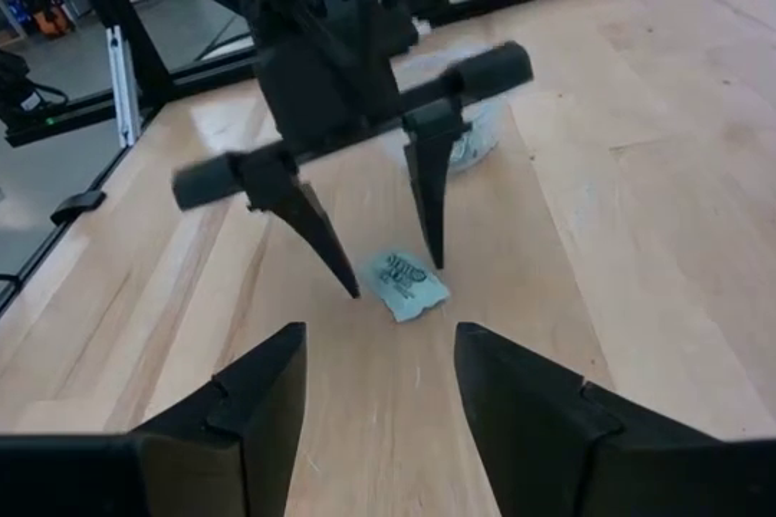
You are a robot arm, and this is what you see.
I'm curious how wide the sachet is. Give it in cm. Roughly is fine. 3cm
